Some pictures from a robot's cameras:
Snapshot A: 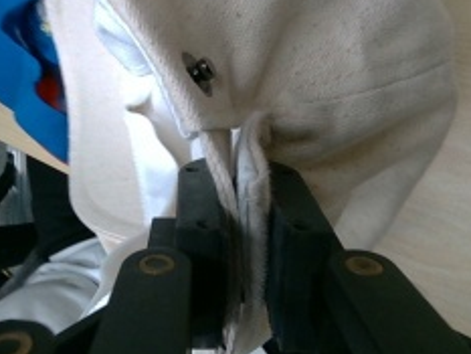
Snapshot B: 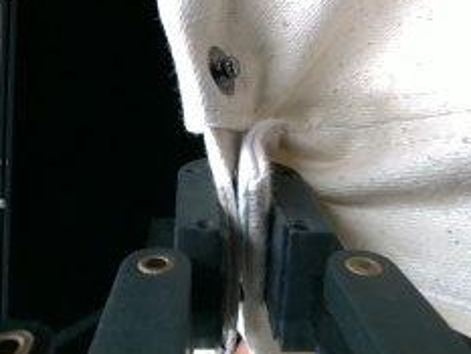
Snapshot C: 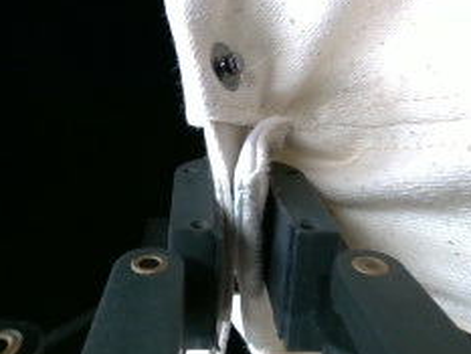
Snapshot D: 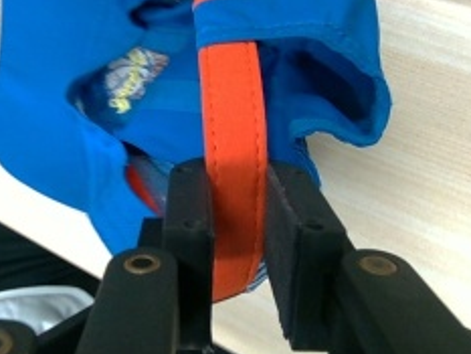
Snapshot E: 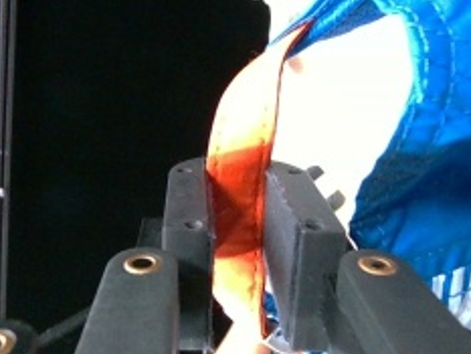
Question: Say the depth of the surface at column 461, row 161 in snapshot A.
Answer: 20.9cm.

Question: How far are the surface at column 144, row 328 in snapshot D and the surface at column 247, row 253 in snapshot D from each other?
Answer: Around 5.9cm, point to point.

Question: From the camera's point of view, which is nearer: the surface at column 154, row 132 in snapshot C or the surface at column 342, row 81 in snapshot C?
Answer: the surface at column 342, row 81 in snapshot C

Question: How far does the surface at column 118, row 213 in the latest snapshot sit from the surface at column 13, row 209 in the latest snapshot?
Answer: Somewhere around 28.2cm.

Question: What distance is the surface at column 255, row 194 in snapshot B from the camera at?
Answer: Roughly 8.6cm.

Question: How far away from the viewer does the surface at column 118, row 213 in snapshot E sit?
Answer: It's 124.3cm away.

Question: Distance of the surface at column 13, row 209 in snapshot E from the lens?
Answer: About 110.8cm from the camera.

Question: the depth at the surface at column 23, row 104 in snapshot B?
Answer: Looks like 104.6cm.

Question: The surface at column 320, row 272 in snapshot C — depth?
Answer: 7.9cm from the camera.

